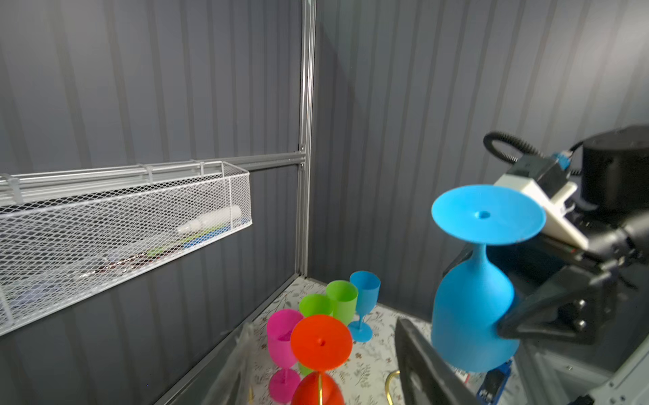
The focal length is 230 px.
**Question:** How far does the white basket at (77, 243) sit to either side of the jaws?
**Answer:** left by 29.4 centimeters

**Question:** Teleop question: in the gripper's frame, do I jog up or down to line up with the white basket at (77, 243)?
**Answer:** down

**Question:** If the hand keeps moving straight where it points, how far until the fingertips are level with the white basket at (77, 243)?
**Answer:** 16.5 centimeters

